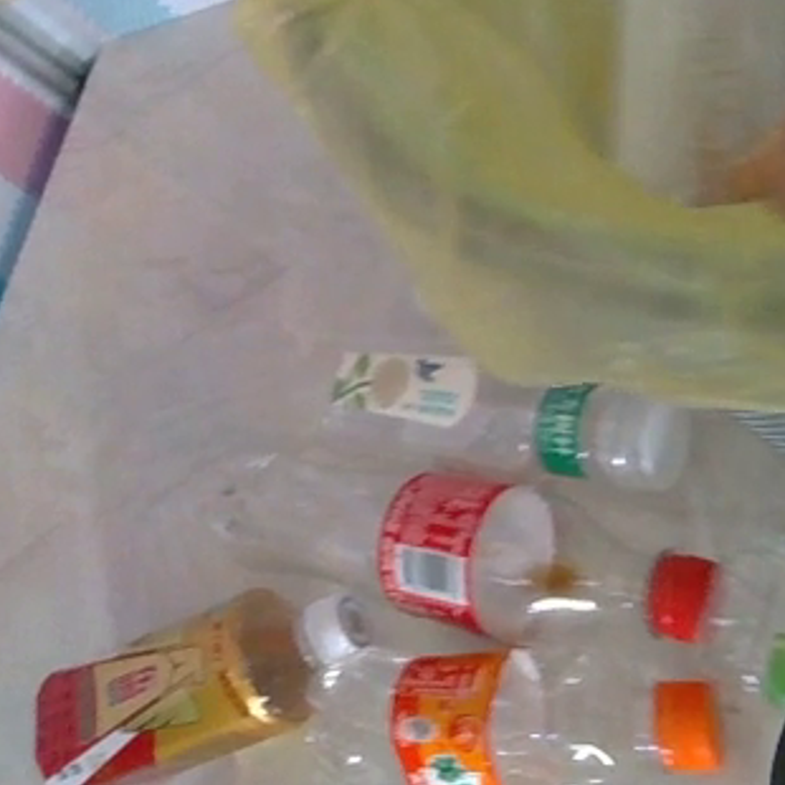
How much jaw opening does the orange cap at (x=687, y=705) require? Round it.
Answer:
2 cm.
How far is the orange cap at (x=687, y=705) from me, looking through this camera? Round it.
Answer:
34 cm.
